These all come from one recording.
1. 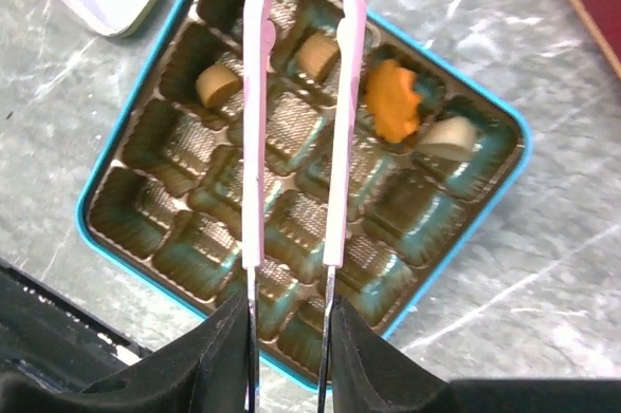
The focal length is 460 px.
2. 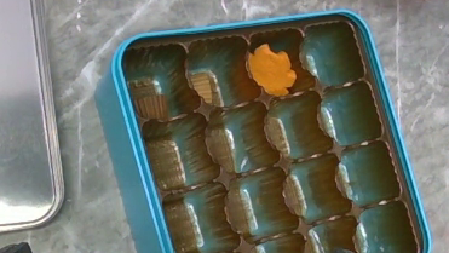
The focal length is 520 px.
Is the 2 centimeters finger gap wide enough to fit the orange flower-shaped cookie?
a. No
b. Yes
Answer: a
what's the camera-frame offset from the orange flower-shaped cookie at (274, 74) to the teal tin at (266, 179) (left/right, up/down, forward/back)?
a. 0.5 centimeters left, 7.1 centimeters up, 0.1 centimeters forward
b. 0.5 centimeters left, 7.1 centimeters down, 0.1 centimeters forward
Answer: b
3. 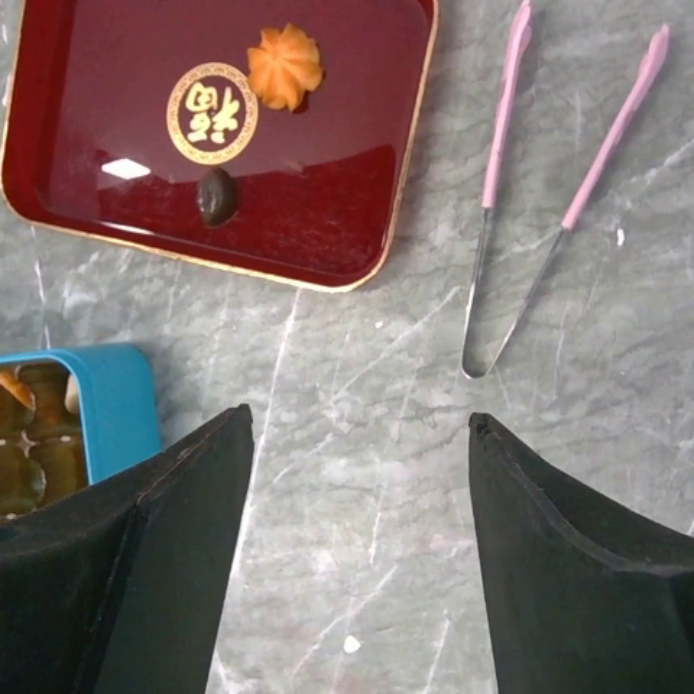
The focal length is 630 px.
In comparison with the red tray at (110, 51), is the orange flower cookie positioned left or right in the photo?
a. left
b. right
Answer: b
